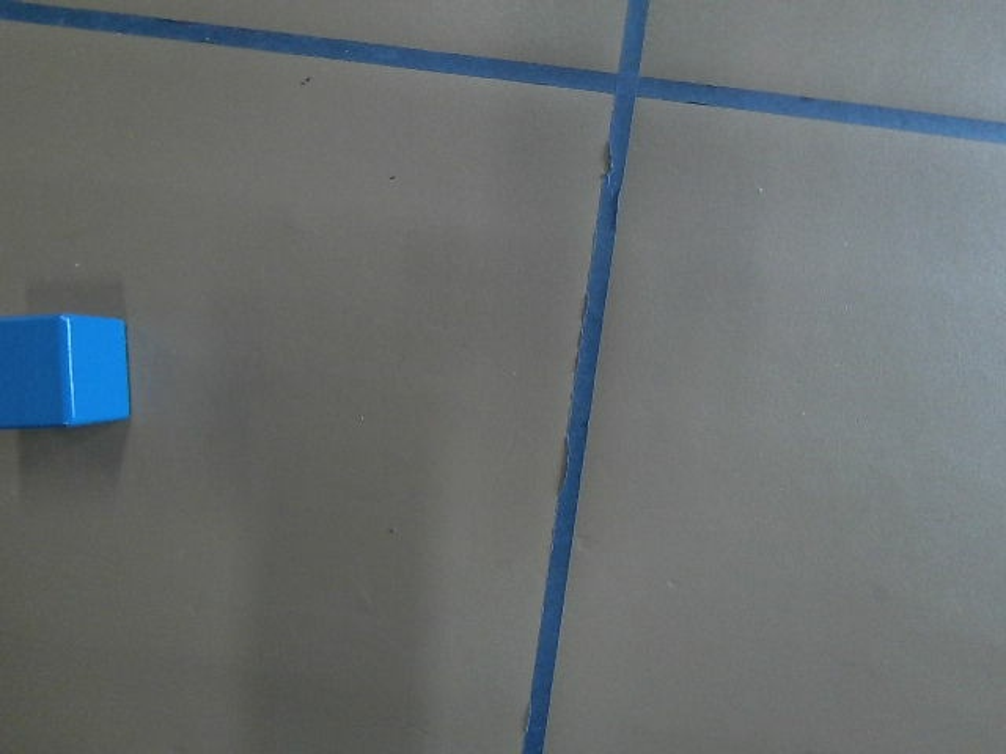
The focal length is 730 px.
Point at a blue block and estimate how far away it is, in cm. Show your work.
Pixel: (65, 365)
Edge pixels: (60, 314), (65, 424)
Apparent size = sqrt((65 - 60)^2 + (424 - 314)^2) = 110 px
Actual size ≈ 4.8 cm
Distance from the camera = focal length * actual size / apparent size = 730 * 4.8 / 110 = 31.9 cm
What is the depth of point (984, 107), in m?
0.354
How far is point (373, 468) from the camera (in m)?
0.365
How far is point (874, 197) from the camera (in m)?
0.356
